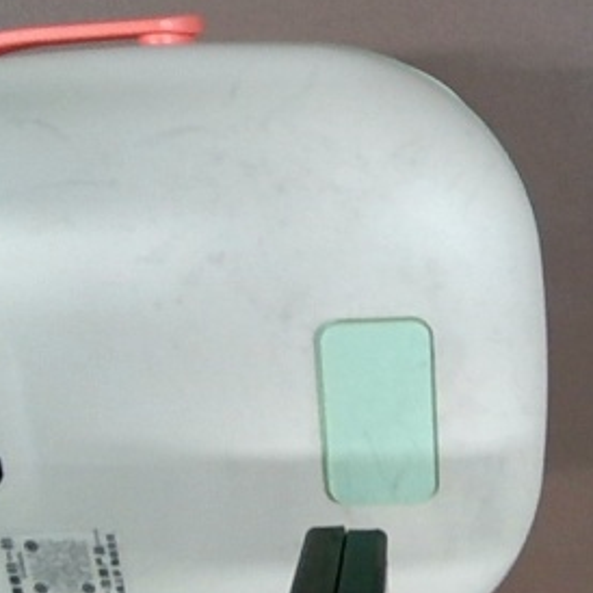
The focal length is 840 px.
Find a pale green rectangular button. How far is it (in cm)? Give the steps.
Location: (377, 407)
Endpoints: (320, 414), (436, 410)
Span in the image = sqrt((436 - 320)^2 + (414 - 410)^2) = 116 px
Actual span: about 2.6 cm
Depth = focal length * actual span / span in the image = 840 * 2.6 / 116 = 18.8 cm
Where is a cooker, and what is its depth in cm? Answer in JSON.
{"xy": [137, 308], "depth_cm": 18.3}
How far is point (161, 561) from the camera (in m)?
0.200
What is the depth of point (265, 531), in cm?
19.7
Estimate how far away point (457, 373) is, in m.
0.188
